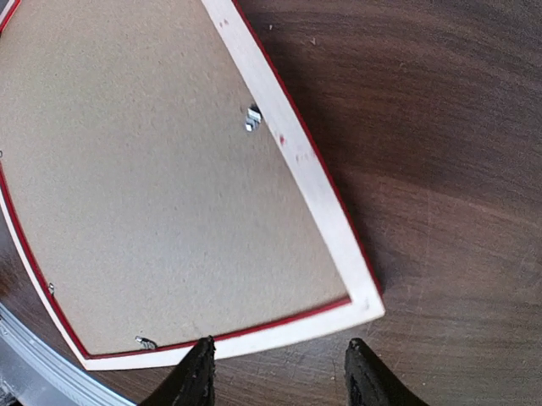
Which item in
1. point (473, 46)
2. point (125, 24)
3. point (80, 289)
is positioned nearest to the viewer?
point (473, 46)

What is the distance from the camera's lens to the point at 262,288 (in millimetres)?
184

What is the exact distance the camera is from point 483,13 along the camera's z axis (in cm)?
11.7

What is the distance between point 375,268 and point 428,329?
0.07 m

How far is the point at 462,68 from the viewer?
0.13 metres

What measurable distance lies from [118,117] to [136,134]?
0.02 m

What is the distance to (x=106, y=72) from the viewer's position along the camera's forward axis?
0.18 m

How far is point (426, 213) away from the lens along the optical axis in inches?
6.04

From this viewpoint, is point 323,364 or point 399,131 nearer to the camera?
point 399,131

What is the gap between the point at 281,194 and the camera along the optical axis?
16.7cm

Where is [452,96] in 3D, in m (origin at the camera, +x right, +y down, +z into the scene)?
(0.102, -0.060, 0.135)

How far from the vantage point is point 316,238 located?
16.7 cm

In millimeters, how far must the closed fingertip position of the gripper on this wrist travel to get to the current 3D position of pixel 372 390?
38

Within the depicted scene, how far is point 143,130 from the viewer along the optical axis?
0.18 m

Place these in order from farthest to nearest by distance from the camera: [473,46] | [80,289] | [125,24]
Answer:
[80,289] → [125,24] → [473,46]

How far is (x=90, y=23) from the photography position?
0.17 metres

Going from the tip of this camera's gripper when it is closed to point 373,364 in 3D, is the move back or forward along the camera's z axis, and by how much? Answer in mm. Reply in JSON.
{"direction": "back", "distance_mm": 22}

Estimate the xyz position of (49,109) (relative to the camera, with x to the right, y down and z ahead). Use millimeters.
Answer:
(-213, -87, 203)

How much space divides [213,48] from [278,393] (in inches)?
10.58

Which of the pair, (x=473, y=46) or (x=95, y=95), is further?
(x=95, y=95)

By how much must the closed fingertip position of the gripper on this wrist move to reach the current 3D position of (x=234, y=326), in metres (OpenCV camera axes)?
(-0.032, 0.039, 0.106)

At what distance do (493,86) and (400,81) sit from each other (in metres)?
0.06

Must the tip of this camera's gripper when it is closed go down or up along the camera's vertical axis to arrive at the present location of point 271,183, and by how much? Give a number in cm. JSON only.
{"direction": "up", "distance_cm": 6.5}

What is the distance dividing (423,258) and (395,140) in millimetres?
74

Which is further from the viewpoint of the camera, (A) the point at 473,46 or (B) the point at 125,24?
(B) the point at 125,24

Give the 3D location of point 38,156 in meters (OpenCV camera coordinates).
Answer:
(-0.240, -0.046, 0.219)

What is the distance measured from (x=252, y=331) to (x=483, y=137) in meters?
0.20
